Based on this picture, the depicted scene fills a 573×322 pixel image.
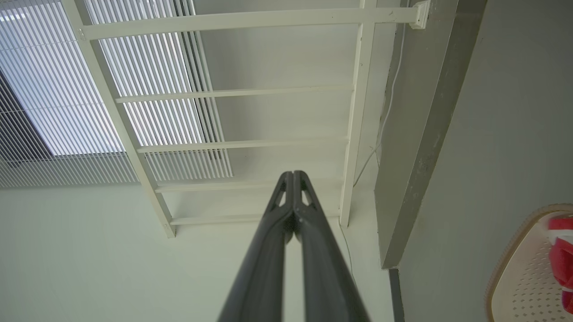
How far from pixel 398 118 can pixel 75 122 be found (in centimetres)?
143.9

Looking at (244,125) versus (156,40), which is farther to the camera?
(244,125)

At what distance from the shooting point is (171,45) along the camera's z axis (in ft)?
2.358

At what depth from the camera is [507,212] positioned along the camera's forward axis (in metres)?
0.472

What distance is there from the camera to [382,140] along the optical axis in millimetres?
948

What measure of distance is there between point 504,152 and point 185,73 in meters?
0.937

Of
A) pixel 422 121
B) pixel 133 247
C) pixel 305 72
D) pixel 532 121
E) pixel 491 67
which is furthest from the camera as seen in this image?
pixel 133 247

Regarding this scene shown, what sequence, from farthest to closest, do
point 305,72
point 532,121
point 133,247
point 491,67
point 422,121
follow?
1. point 133,247
2. point 305,72
3. point 422,121
4. point 491,67
5. point 532,121

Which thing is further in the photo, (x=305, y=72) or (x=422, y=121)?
(x=305, y=72)

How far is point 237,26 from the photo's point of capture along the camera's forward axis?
24.40 inches

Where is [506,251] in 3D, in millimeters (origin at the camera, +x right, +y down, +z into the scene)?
(335, 138, 317)

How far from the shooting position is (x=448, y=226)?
26.35 inches

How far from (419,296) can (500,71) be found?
2.707 ft

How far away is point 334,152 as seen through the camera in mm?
1098

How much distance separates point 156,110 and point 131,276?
0.810m

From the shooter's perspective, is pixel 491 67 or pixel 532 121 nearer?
pixel 532 121

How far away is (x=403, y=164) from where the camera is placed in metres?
0.784

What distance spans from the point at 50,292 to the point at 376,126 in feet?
5.841

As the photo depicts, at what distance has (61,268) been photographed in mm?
1045

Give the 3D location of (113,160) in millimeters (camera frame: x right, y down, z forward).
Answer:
(-894, -2, 1122)

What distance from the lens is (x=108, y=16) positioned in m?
0.703

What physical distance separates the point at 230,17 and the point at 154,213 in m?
0.997

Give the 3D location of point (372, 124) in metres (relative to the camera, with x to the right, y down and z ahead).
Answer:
(0.410, -0.173, 1.035)
